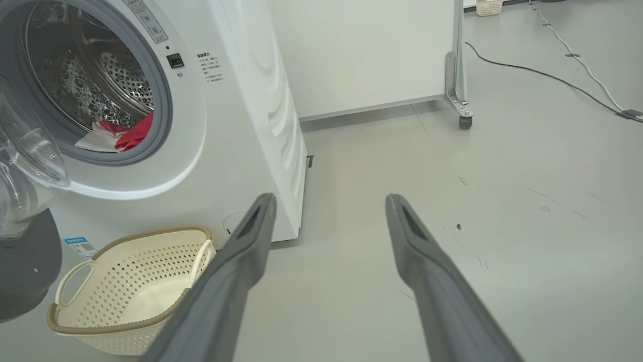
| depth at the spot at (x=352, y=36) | 39.4 inches |
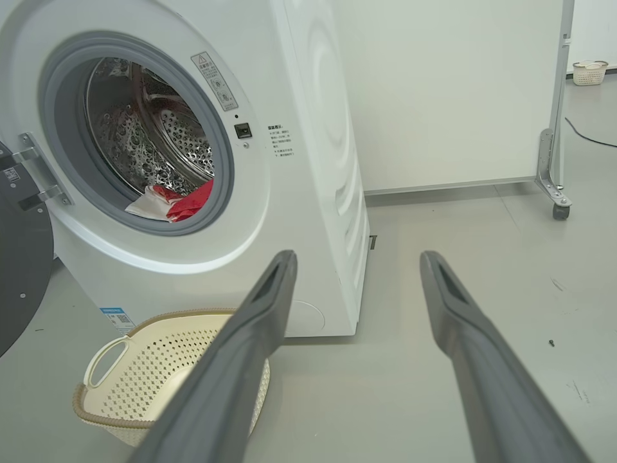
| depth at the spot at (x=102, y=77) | 25.6 inches |
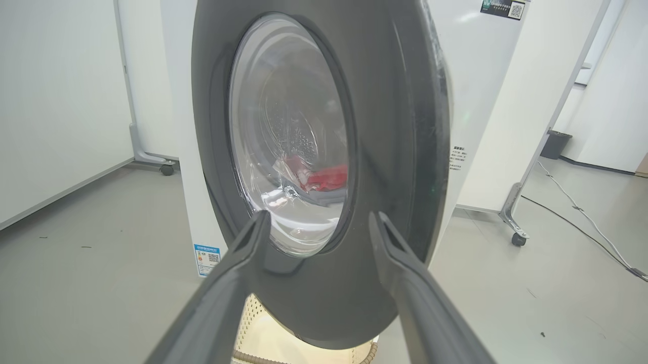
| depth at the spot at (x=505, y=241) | 42.8 inches |
